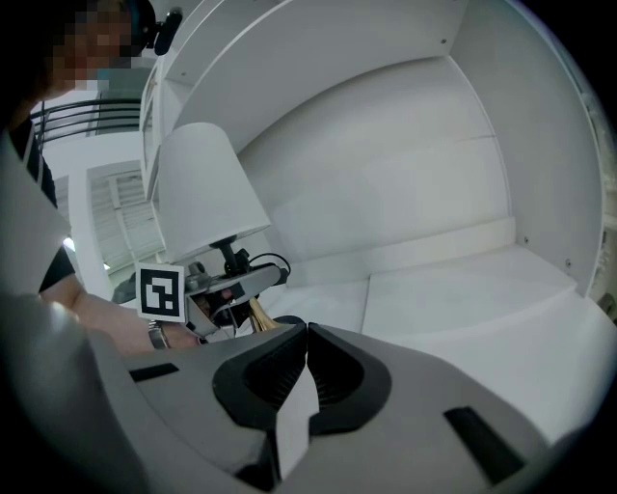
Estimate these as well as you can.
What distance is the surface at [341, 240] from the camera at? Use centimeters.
38.9
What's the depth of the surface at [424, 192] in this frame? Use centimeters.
26.2
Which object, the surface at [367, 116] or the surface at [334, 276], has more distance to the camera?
surface at [334, 276]
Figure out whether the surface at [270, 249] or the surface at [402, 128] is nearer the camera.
surface at [402, 128]
